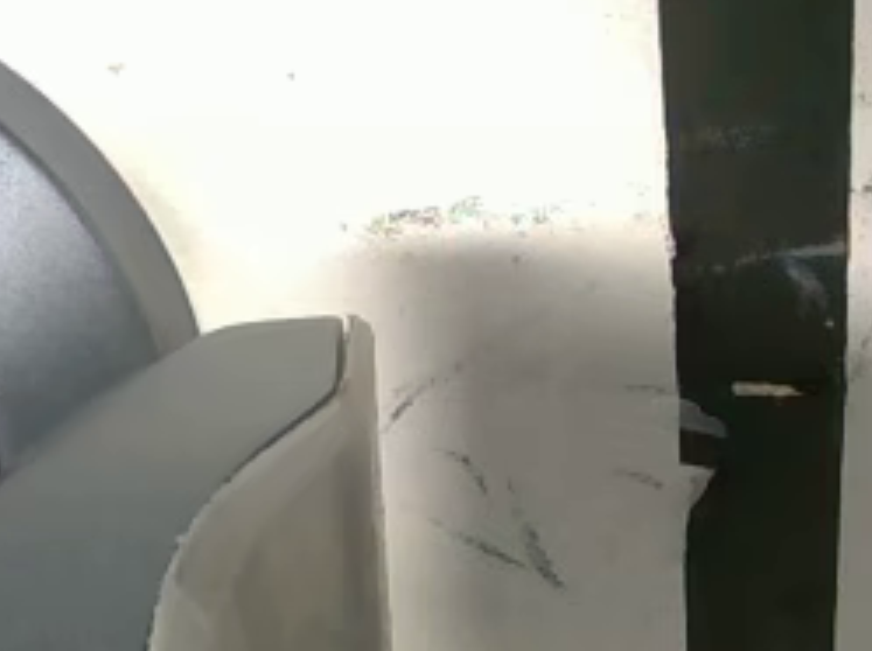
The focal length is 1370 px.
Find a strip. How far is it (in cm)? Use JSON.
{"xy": [758, 215], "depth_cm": 15.9}
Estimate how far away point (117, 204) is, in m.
0.179
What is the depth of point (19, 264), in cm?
17.7
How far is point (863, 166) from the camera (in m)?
0.153
